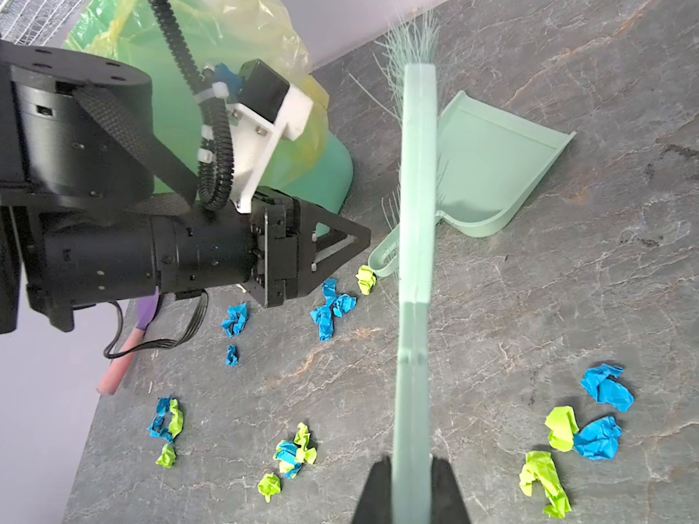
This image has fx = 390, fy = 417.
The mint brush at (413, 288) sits 10.5 centimetres from the camera.
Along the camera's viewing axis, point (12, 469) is 72.4 centimetres out.
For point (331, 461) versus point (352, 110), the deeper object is point (352, 110).
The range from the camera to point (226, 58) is 32.1 centimetres.
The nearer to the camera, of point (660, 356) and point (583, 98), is point (660, 356).
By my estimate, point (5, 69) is 18.4 centimetres from the camera.
